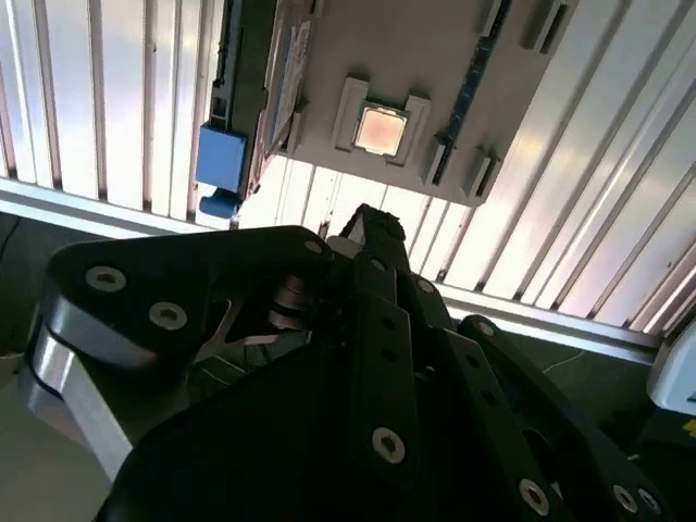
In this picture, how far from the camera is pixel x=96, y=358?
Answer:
Roughly 71 mm from the viewpoint.
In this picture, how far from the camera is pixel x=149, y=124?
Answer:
Roughly 352 mm from the viewpoint.
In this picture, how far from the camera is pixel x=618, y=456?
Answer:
Roughly 93 mm from the viewpoint.
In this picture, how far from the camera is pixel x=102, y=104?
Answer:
Roughly 345 mm from the viewpoint.
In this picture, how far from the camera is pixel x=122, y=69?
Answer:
Roughly 328 mm from the viewpoint.
